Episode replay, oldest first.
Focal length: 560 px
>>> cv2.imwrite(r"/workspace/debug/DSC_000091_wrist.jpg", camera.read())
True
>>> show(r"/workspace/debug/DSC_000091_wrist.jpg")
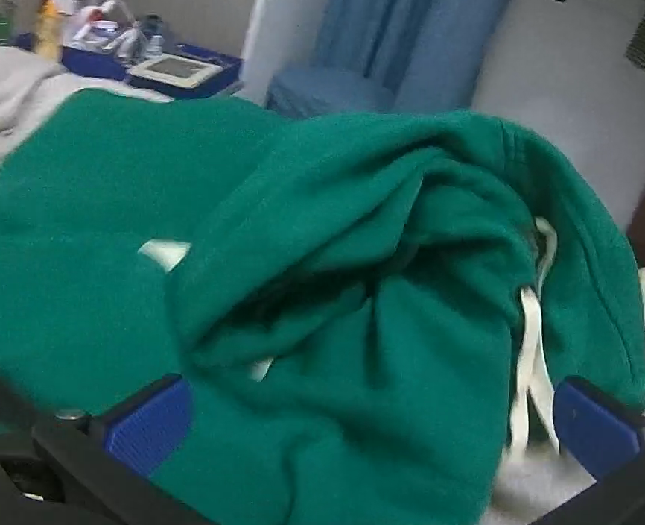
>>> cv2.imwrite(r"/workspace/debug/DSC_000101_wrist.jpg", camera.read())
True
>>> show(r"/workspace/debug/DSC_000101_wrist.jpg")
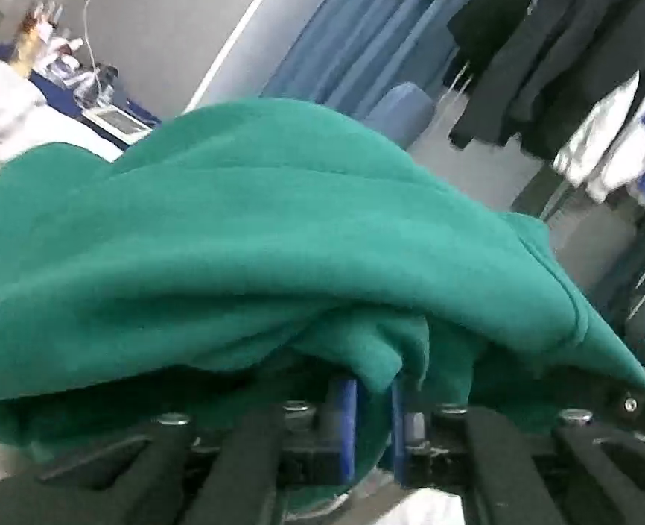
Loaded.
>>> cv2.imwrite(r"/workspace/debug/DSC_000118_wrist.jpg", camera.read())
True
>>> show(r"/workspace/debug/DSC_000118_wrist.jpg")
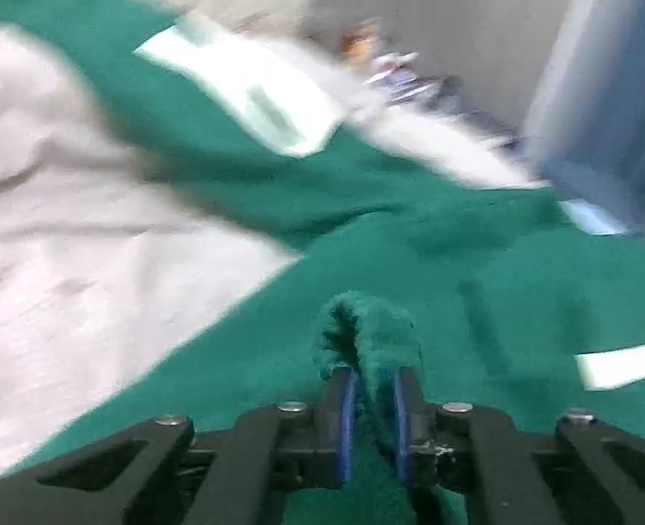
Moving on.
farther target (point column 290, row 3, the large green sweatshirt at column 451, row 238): point column 290, row 3
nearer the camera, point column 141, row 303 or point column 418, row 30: point column 141, row 303
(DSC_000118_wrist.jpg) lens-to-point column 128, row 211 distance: 40.0 cm
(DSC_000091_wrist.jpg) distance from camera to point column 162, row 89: 95.5 cm
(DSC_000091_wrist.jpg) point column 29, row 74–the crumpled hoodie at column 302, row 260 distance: 44.2 cm
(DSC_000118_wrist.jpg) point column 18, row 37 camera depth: 37.6 cm
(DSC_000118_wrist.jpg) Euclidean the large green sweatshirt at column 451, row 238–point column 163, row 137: 24.6 cm
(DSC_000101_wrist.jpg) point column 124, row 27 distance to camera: 131.3 cm
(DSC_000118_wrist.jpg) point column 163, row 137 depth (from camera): 40.9 cm
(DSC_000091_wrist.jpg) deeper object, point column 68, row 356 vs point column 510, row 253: point column 510, row 253
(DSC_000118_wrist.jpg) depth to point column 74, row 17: 40.8 cm
